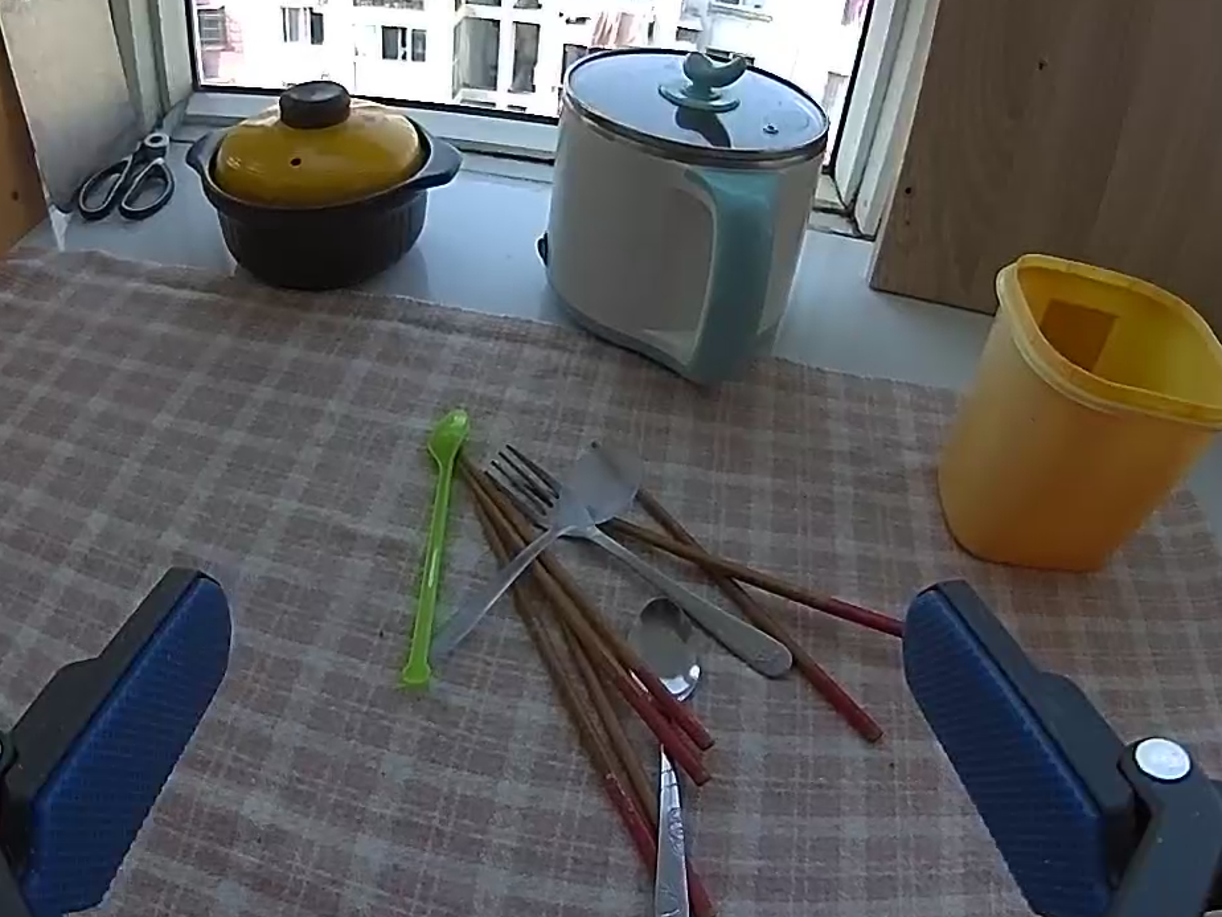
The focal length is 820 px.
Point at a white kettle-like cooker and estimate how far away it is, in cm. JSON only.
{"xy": [680, 211], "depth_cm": 43.9}
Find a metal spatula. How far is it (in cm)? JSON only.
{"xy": [598, 483], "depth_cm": 43.0}
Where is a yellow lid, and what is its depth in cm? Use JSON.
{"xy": [319, 196], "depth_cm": 49.3}
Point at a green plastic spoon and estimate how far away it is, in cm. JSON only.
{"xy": [433, 548], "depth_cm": 37.9}
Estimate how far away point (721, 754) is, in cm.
31.3
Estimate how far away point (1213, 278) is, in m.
0.533
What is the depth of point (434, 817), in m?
0.283
